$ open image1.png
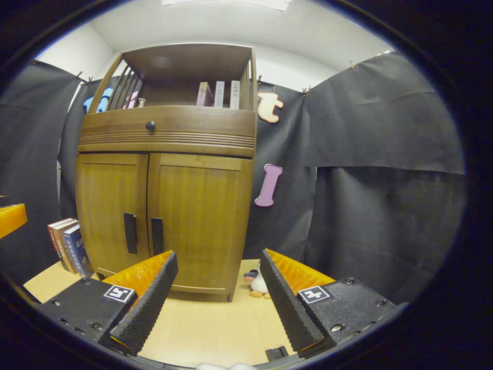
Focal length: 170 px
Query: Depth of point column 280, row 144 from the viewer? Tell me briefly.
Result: Approximately 138.3cm.
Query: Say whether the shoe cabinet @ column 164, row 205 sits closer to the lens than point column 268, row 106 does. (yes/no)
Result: Yes
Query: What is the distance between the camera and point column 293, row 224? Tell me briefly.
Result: Approximately 145.5cm.
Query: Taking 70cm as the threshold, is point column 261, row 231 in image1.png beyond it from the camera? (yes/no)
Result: Yes
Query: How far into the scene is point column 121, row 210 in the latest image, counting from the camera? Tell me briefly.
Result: 41.9cm, roughly.
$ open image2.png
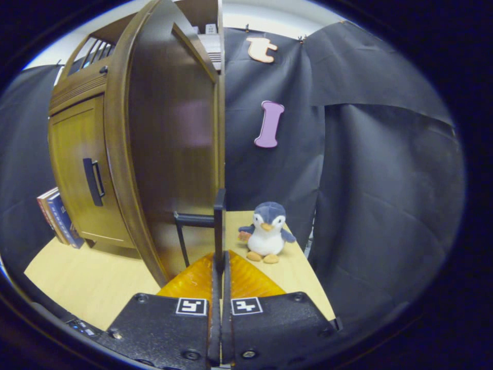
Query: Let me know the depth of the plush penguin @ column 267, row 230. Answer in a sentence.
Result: It's 36.4cm away.
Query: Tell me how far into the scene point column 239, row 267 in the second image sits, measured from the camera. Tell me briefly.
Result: Depth: 11.0cm.
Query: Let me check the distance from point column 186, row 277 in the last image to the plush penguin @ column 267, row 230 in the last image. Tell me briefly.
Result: About 29.1cm apart.
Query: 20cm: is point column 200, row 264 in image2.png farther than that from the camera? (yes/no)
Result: No
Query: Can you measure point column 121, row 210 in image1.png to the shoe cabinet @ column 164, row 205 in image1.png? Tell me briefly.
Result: Straight line: 15.8cm.
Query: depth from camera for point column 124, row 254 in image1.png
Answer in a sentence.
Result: Its depth is about 43.2cm.
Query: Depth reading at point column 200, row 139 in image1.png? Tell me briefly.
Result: Estimated at 44.3cm.
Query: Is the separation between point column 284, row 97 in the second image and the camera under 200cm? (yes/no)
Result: Yes
